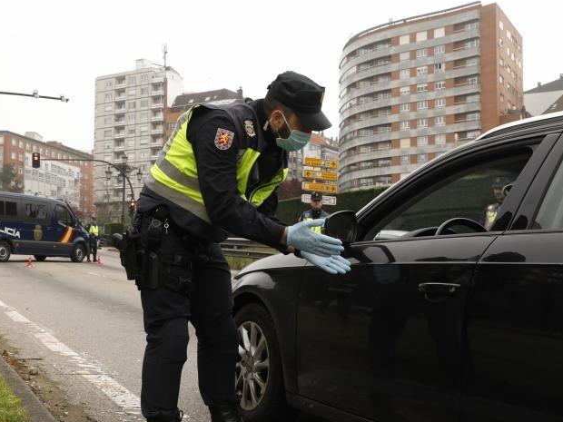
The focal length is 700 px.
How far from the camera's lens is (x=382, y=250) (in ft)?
9.57

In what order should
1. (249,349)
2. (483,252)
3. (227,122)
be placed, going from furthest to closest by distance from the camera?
(249,349)
(227,122)
(483,252)

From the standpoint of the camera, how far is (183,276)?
299 cm

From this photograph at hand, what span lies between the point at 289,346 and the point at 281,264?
0.44 meters

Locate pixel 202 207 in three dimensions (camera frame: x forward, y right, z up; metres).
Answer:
(3.00, -0.34, 0.02)

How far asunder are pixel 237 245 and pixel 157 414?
19.1 metres

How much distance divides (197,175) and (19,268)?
58.4ft

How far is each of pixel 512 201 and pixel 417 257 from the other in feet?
1.33

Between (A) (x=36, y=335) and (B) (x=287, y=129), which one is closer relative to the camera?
(B) (x=287, y=129)

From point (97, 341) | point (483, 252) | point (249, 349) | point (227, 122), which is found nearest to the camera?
point (483, 252)

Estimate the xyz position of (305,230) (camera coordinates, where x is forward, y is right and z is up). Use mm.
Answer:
(2872, 97, -82)

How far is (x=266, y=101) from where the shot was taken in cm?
308

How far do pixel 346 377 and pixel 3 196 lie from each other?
22.2 meters

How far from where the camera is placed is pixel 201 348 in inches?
132

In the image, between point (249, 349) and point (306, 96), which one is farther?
point (249, 349)

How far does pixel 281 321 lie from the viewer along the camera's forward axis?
346 centimetres

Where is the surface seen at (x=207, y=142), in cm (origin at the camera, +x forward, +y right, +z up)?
(289, -30, 28)

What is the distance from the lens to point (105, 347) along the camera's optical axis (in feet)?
21.4

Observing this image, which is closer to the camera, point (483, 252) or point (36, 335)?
point (483, 252)

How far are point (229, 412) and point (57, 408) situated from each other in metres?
1.36

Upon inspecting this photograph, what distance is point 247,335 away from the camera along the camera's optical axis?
12.5 feet

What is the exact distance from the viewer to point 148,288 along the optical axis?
299 cm

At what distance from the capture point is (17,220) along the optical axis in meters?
22.8
